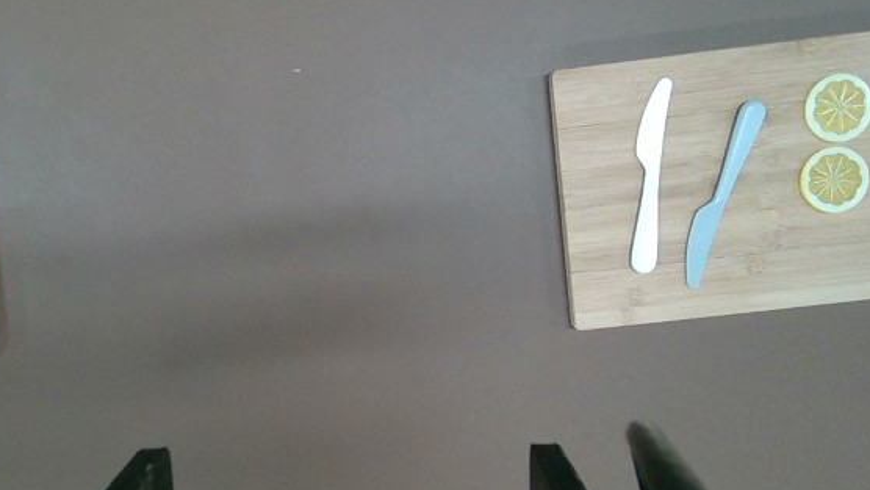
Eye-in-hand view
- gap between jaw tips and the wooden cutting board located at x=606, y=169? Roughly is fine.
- Approx. 0.45 m.
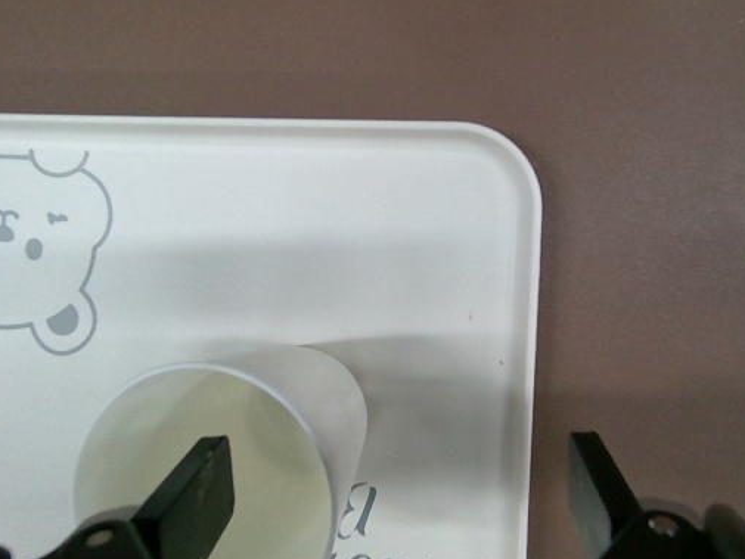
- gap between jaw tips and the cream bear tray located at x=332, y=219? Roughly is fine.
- Approx. 0.10 m.
